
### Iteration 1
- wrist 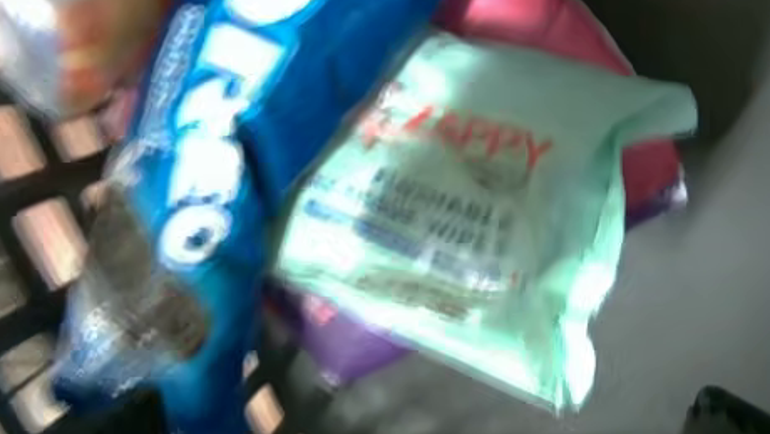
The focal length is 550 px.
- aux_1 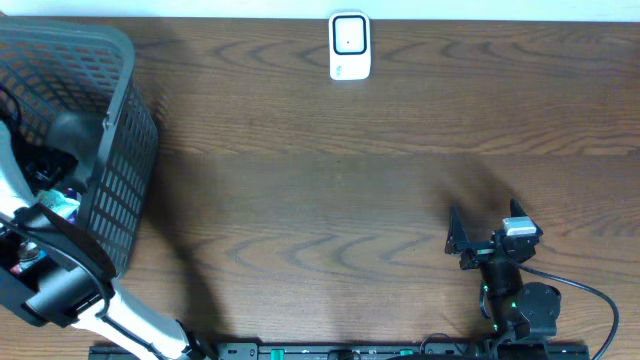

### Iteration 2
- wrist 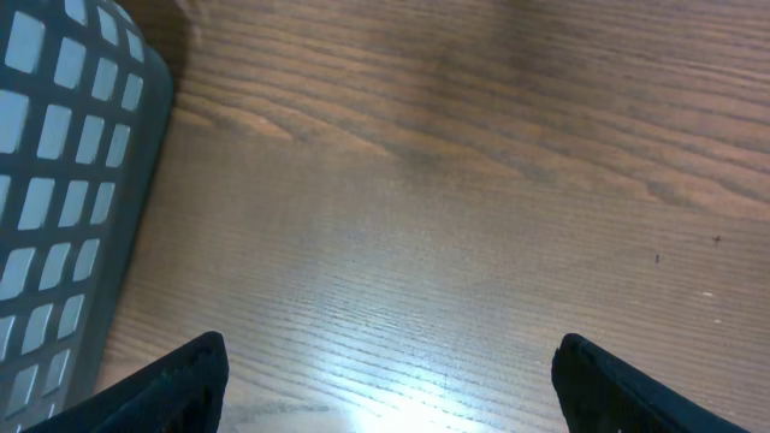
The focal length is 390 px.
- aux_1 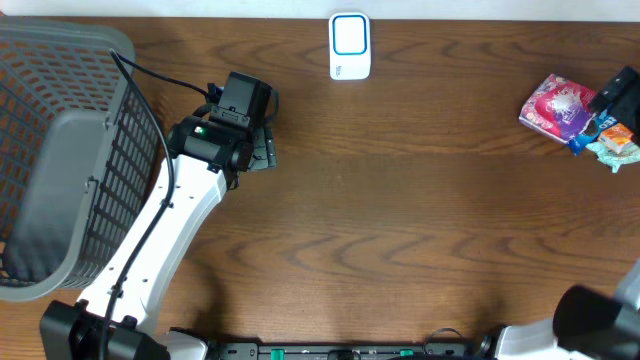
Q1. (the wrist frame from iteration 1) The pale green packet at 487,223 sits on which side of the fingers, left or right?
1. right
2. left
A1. 1

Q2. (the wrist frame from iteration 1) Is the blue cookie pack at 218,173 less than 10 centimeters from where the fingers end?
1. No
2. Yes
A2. 2

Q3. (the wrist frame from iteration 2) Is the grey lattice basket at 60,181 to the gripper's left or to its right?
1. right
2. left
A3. 2

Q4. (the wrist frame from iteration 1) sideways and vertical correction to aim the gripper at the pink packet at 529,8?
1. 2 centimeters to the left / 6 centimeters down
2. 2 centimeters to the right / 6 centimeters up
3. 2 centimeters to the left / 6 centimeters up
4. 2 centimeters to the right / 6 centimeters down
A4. 2

